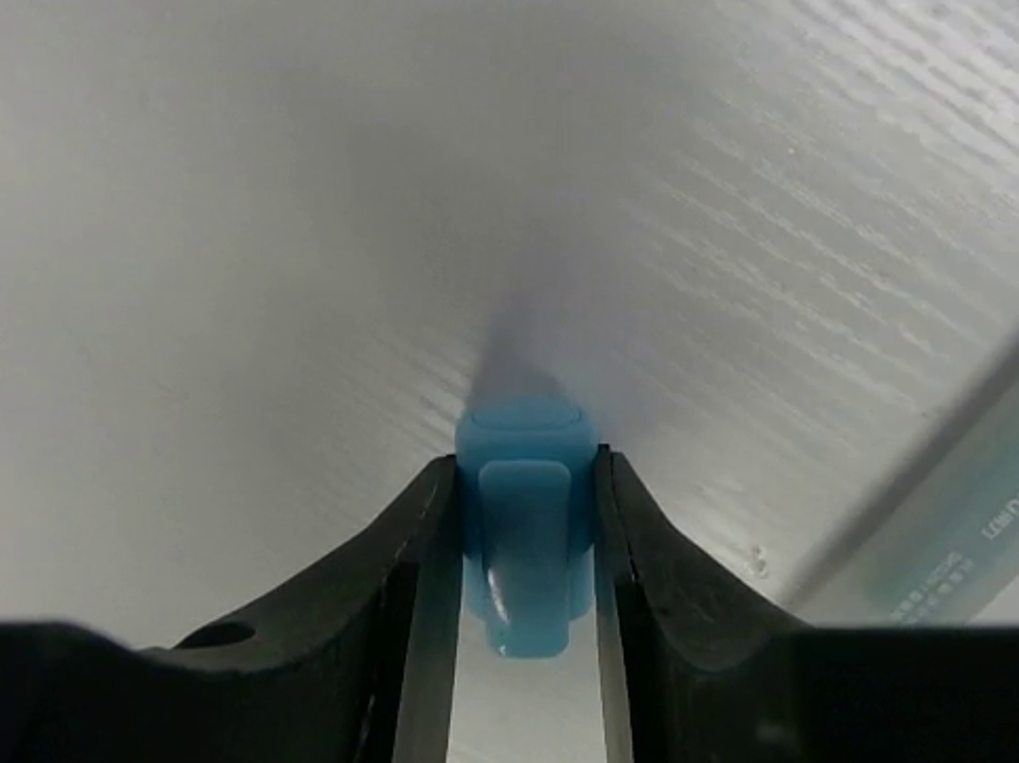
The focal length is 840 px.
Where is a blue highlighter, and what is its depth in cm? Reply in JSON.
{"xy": [525, 449], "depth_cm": 13.0}
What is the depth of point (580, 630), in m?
0.175
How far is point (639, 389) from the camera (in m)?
0.155
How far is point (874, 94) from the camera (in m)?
0.133
